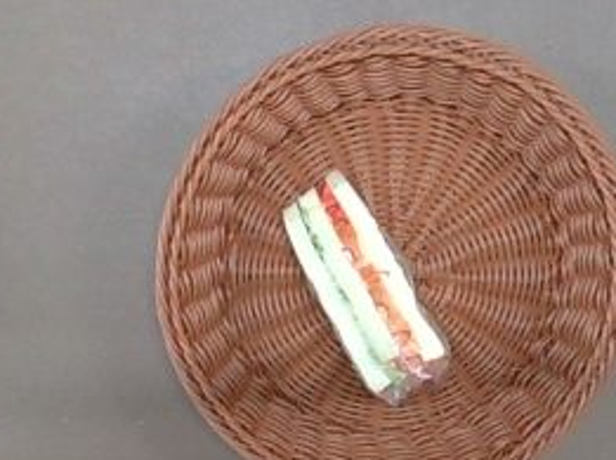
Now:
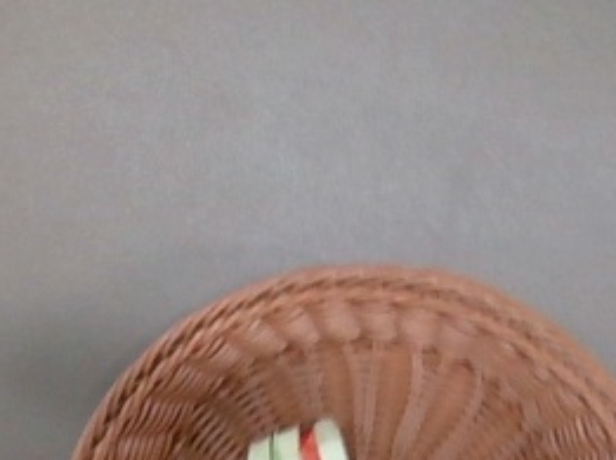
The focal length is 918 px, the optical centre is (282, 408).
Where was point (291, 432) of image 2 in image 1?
[310, 192]
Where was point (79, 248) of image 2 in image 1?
[110, 110]
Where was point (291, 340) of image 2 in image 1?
[289, 123]
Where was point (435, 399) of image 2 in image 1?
[411, 134]
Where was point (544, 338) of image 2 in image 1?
[472, 48]
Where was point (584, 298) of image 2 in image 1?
[502, 19]
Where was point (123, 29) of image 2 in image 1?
out of view
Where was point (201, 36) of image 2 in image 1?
out of view
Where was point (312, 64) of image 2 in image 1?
out of view
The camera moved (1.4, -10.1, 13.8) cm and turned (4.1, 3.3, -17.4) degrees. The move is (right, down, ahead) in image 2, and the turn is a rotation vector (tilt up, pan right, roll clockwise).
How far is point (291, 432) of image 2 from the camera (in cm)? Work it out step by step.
Match in image 1: (310, 192)
Lens distortion: small
Corrected for the turn = (310, 192) rotated by (-4.1, -3.3, 17.4) degrees = (310, 270)
Disparity in y = 270 - 432 = -162 px
Pixels from centre = 270 - 408 = -138 px
Depth = (focal length * move down - pixels from centre * move ahead) / disparity = (918 * (-10.1) - (-138) * 13.8) / (-162) = (-9271.8 - (-1904.4)) / (-162) = -7367.4 / (-162) = 45.5 cm
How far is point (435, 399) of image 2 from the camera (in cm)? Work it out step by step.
Match in image 1: (411, 134)
Lens distortion: small
Corrected for the turn = (411, 134) rotated by (-4.1, -3.3, 17.4) degrees = (421, 247)
Disparity in y = 247 - 399 = -152 px
Pixels from centre = 247 - 408 = -161 px
Depth = (focal length * move down - pixels from centre * move ahead) / disparity = (918 * (-10.1) - (-161) * 13.8) / (-152) = (-9271.8 - (-2221.8)) / (-152) = -7050 / (-152) = 46.4 cm
